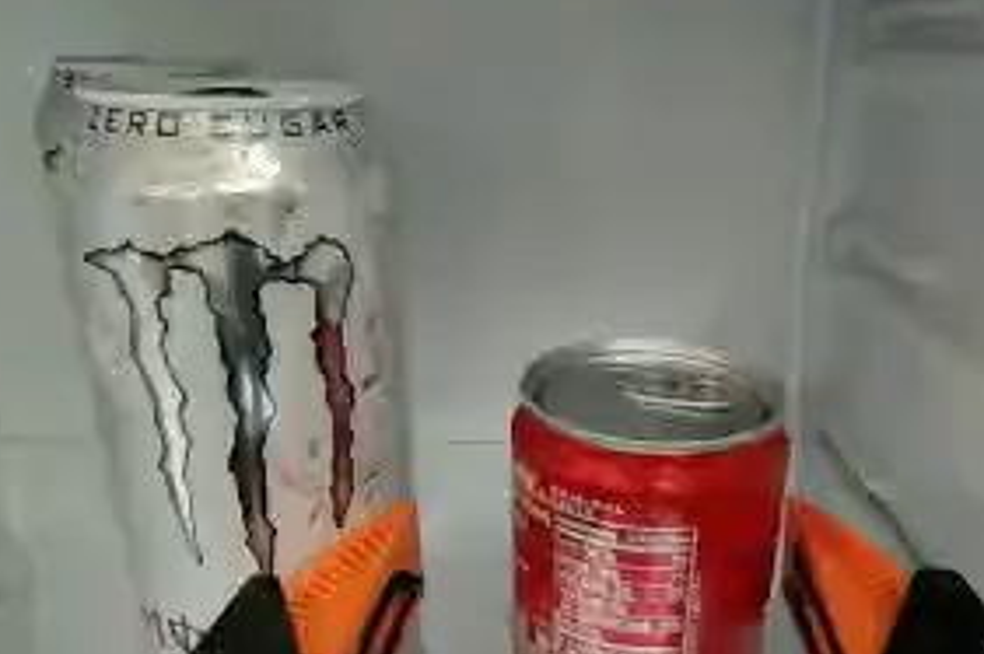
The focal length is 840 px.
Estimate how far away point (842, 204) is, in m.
0.35
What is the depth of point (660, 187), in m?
0.36
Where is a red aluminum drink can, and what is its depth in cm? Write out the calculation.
Pixel: (649, 442)
Edges: (516, 596), (765, 596)
Size in pixels = 765 - 516 = 249 px
Real size ~ 4.9 cm
Distance = focal length * real size / size in pixels = 840 * 4.9 / 249 = 16.5 cm
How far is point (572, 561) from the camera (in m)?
0.16
